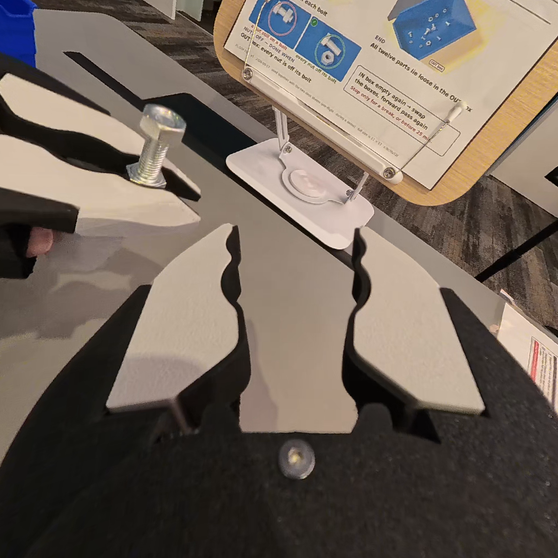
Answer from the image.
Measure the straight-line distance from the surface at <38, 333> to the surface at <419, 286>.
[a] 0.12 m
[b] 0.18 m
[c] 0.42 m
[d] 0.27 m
[d] 0.27 m
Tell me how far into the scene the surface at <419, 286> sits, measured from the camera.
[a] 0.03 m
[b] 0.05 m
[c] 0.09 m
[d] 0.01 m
[c] 0.09 m
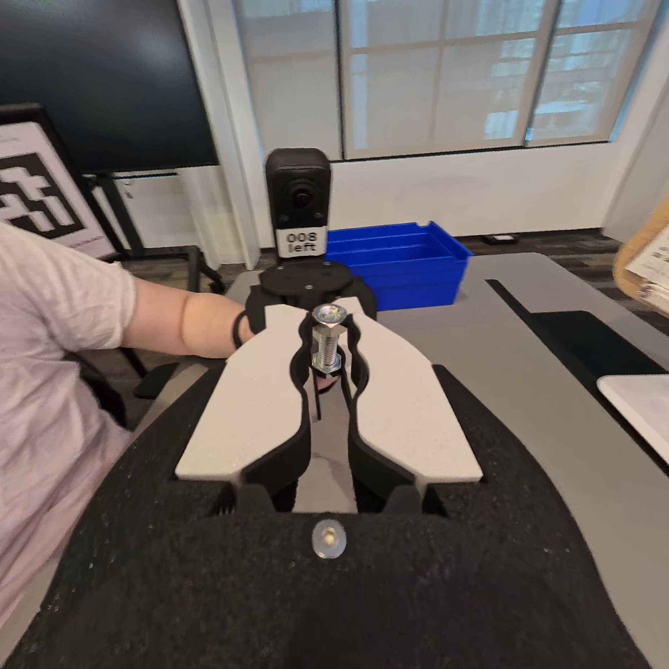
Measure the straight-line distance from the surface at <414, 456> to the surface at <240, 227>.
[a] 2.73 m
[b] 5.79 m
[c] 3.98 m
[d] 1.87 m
[a] 2.73 m
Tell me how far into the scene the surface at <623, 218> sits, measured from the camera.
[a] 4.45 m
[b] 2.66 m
[b] 2.66 m
